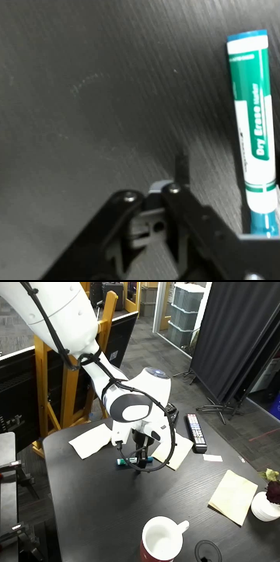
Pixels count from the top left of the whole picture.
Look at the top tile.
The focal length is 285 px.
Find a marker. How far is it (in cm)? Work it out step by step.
Location: (255, 128)
Edge pixels: (238, 135), (273, 132)
Size in pixels = √((273 - 238)² + (135 - 132)²) = 35 px
Physical size ≈ 1.8 cm
Depth = focal length × physical size / size in pixels = 285 × 1.8 / 35 = 14.7 cm
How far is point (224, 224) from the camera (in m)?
0.094
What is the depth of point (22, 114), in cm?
17.2
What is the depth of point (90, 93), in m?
0.165
